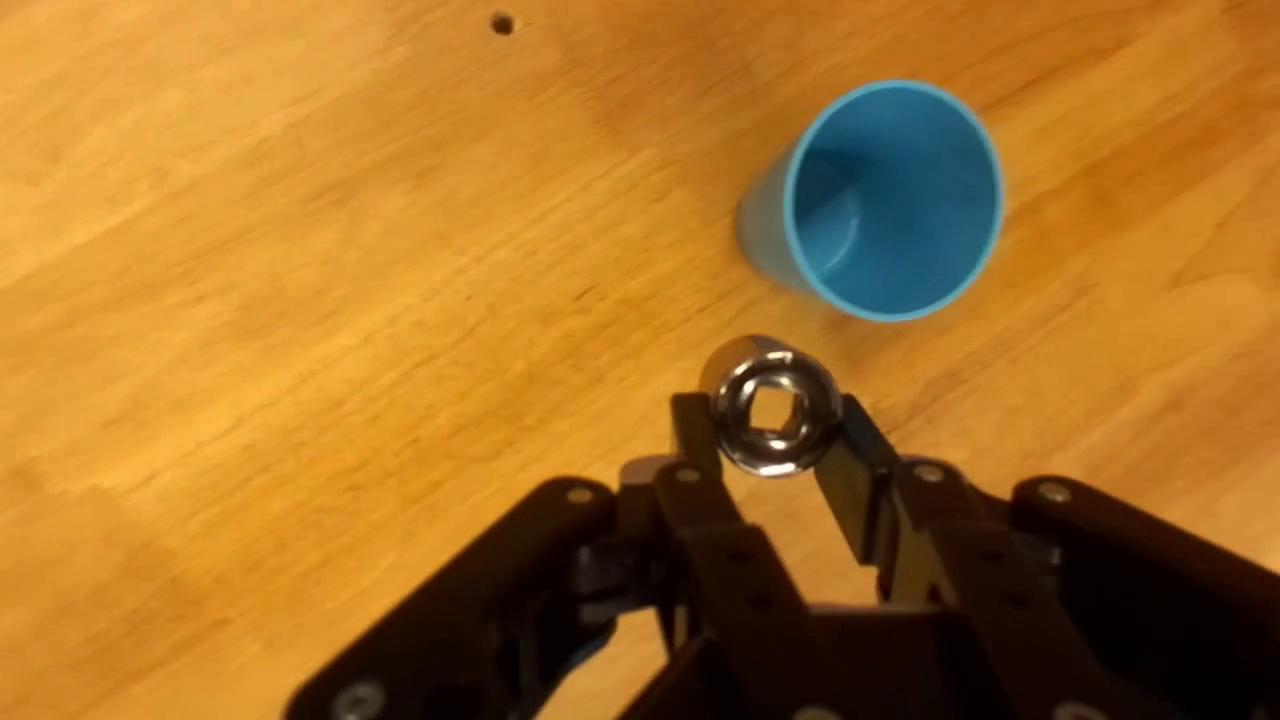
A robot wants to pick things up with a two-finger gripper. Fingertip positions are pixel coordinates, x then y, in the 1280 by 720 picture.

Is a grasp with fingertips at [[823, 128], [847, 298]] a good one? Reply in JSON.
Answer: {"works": false, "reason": "too_narrow"}

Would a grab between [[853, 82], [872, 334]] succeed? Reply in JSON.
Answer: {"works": true}

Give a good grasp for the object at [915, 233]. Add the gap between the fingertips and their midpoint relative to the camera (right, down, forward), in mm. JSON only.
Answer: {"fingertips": [[825, 91], [857, 332]], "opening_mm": 90, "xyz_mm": [74, -56, 275]}

